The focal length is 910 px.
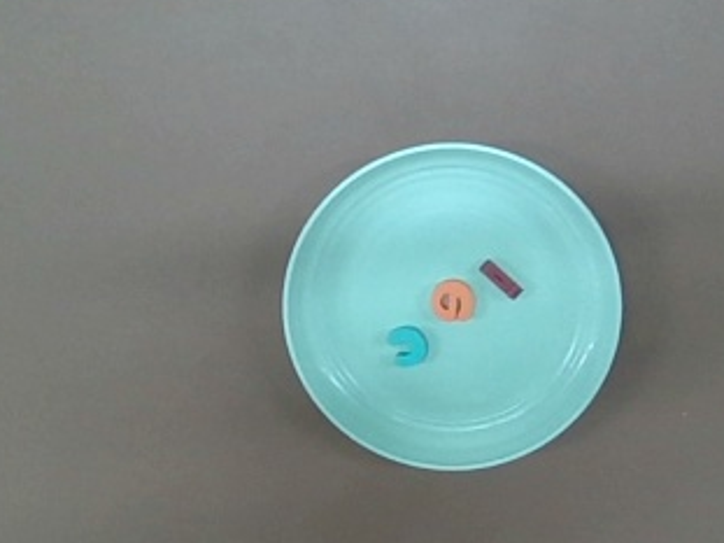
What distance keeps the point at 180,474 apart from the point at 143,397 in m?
0.057

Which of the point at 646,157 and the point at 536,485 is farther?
the point at 536,485

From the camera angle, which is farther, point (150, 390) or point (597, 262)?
point (150, 390)

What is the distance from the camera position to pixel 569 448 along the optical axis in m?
0.564

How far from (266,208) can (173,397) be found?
137 mm

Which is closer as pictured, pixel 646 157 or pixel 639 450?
pixel 646 157

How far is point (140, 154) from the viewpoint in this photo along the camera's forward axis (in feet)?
1.801

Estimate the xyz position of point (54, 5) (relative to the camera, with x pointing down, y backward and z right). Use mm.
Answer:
(-149, -535, -173)

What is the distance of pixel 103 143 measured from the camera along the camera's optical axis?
0.550m

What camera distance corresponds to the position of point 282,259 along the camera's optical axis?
0.555 meters

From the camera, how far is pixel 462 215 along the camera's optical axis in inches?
20.95

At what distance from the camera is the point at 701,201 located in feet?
1.719

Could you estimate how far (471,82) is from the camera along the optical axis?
0.522 m

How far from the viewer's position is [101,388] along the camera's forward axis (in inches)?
22.97

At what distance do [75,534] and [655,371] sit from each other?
0.398 meters

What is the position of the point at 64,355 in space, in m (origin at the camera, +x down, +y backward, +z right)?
(0.054, -0.581, -0.188)

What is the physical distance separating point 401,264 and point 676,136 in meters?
0.176

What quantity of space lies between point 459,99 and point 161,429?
28.0 cm

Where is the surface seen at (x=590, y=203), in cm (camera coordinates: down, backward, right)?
(-3.9, -53.0, 13.5)

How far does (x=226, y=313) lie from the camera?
0.565m

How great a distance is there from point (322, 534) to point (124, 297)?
0.200 m
